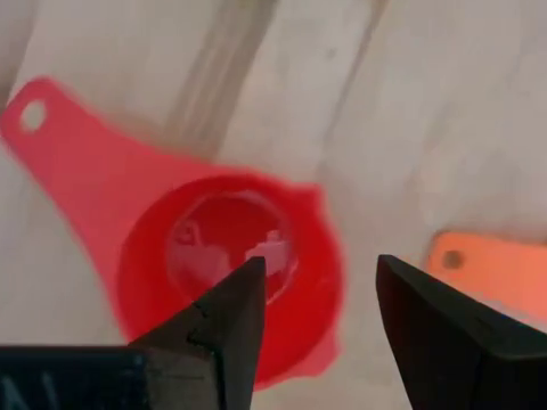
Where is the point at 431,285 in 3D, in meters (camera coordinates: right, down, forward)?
(0.035, 0.018, 0.081)

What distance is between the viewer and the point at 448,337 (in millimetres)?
66

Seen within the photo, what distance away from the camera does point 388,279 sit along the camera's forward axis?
93 millimetres

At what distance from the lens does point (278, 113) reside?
0.18m

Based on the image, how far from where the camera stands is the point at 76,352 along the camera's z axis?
0.04m

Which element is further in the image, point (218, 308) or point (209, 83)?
point (209, 83)

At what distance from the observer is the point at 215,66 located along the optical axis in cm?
17.3

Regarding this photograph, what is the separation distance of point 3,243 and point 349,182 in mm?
169

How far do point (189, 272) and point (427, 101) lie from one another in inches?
5.63

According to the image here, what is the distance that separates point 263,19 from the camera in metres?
0.17

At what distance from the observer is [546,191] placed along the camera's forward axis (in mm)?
197

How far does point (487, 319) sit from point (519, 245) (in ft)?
0.47

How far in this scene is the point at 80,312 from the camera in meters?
0.18

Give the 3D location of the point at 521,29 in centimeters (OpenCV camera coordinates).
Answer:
(12.8, -9.1, 18.3)

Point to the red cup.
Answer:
(221, 268)

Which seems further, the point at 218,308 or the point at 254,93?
the point at 254,93

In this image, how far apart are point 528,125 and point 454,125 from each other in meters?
0.04

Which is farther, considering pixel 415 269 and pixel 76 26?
pixel 76 26
